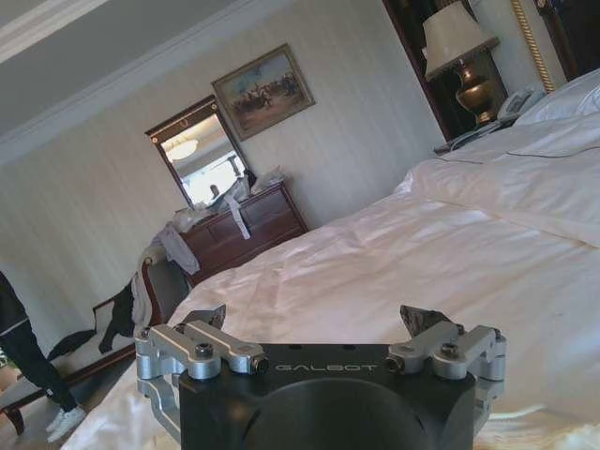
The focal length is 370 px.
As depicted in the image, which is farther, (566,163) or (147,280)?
(147,280)

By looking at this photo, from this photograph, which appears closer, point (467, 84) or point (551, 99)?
point (551, 99)

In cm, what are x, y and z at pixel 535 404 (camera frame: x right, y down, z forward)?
(20.7, 15.2, 31.5)

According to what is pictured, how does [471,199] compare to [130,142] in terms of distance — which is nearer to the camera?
[471,199]

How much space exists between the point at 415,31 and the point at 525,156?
297.7 centimetres

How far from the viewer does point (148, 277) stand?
299.7 centimetres

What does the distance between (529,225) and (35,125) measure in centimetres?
424.0

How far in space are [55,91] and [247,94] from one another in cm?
169.0

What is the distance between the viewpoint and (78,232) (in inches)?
145.68

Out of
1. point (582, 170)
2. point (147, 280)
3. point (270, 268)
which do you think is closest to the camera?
point (582, 170)

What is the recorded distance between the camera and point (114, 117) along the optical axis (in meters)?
3.527

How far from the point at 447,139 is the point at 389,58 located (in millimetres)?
943

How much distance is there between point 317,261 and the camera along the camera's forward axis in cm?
116.2

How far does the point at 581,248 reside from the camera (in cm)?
49.1

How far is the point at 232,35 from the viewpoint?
11.219 feet

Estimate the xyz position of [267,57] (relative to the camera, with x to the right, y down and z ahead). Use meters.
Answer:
(-0.271, -1.620, 3.451)

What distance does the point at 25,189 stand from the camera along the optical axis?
3637mm

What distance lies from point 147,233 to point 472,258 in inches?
140.34

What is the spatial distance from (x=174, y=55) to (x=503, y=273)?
366.9 centimetres

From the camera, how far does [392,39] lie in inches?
135.21

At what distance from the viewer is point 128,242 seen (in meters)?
3.715

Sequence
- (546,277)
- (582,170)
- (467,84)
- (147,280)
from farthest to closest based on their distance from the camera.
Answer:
(147,280) → (467,84) → (582,170) → (546,277)

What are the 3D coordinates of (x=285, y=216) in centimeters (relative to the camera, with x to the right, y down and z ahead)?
(-9.4, -10.9, 318.9)
